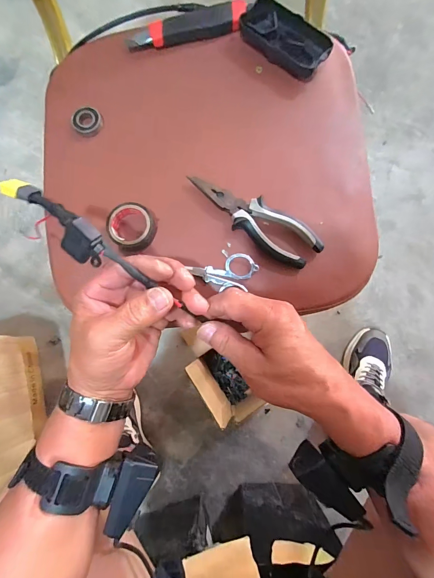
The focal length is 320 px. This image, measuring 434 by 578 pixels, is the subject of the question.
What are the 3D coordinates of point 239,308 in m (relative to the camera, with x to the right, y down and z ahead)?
(0.018, 0.016, 0.257)

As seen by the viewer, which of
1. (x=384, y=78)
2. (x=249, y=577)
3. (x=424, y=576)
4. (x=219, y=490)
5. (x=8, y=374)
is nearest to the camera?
(x=424, y=576)

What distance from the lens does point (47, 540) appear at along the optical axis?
23.9 centimetres

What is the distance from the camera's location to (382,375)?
27.34 inches

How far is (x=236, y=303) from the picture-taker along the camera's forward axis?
258mm

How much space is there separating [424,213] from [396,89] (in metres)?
0.326

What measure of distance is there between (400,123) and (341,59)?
58.3 cm

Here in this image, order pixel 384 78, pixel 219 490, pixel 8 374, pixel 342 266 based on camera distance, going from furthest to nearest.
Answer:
pixel 384 78, pixel 219 490, pixel 8 374, pixel 342 266

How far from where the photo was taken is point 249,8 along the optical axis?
0.368 metres

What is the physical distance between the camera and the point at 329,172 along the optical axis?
36.1cm

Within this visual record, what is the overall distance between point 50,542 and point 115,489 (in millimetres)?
54

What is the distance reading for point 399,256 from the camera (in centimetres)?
77.5

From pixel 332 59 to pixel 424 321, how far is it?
64.0 centimetres

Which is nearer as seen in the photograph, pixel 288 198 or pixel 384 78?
pixel 288 198

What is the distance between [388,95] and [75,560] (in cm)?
107.2

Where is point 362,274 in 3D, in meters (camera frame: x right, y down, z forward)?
(0.160, -0.016, 0.345)

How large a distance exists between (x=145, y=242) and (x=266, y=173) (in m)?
0.168

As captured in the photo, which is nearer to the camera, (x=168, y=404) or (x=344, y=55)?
(x=344, y=55)

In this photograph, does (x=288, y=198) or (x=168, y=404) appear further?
(x=168, y=404)

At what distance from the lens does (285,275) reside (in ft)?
1.139

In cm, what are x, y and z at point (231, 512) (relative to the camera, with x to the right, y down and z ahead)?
(3.4, 51.4, 72.6)

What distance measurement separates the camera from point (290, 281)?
0.347 metres

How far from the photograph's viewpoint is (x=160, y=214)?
35.6 cm
